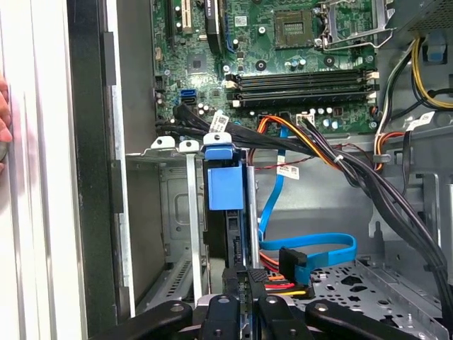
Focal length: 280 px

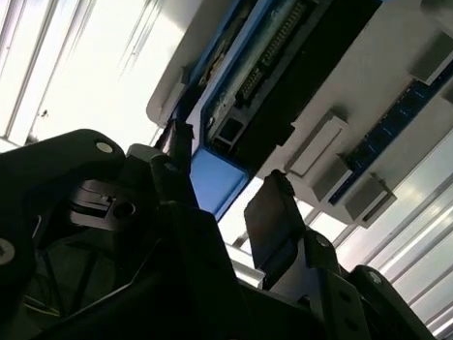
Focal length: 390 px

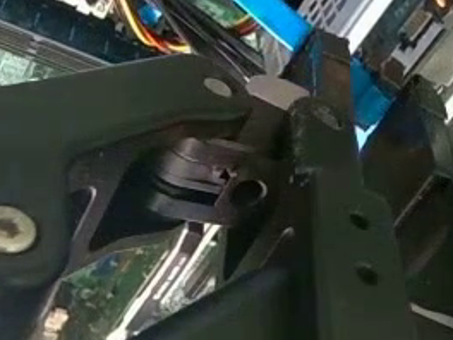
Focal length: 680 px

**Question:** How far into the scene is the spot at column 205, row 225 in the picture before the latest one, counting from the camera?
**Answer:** That's 8.9 centimeters.

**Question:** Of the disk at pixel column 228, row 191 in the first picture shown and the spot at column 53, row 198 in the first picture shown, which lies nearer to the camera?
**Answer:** Pretty sure it's the disk at pixel column 228, row 191 in the first picture shown.

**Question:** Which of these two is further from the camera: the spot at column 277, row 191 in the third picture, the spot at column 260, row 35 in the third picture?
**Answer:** The spot at column 260, row 35 in the third picture sits farther back.

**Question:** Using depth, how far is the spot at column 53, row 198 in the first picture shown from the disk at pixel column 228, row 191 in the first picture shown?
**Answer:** approx 27.5 centimeters

